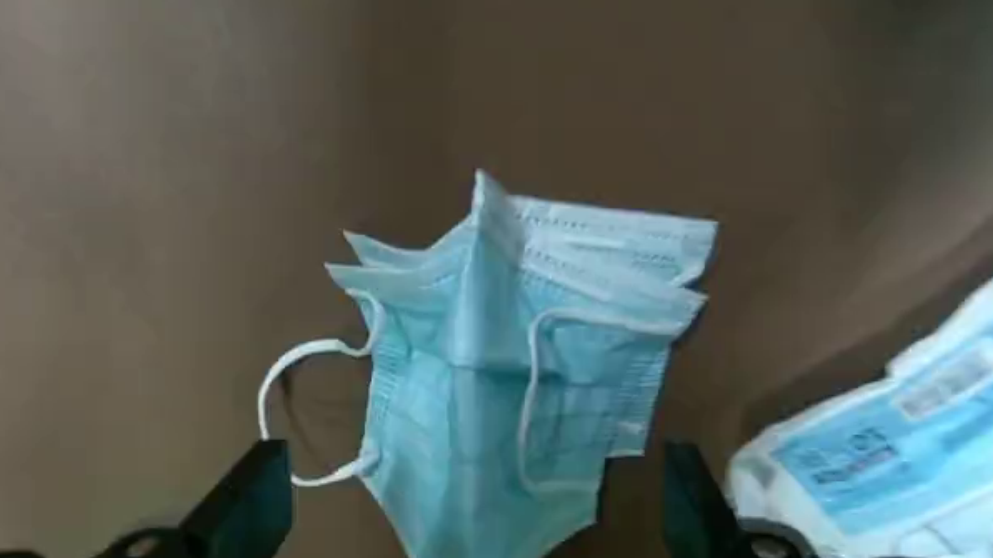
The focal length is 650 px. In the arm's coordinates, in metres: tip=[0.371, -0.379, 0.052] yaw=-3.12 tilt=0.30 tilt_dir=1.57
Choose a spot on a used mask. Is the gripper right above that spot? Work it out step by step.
Used mask: pixel (507, 363)
Where the gripper would land: (488, 363)
Error right in the image ≈ 0.006 m
Error up in the image ≈ -0.002 m
Image right, in the arm's axes = (cos(yaw), sin(yaw)) = (cos(-3.12), sin(-3.12)) = (-1.000, -0.022)
Image up, in the arm's axes = (-sin(yaw), cos(yaw)) = (0.022, -1.000)
Move = error right × image right + error up × image up = 0.006 × (-1.000, -0.022) + (-0.002) × (0.022, -1.000) = (-0.006, 0.002) m
New position = tip + move = (0.371, -0.379) + (-0.006, 0.002) = (0.365, -0.377) m
Distance to move = √((-0.006)² + 0.002²) = 0.006 m
Lined up (within 0.02 m)? 0.006 < 0.02, so yes
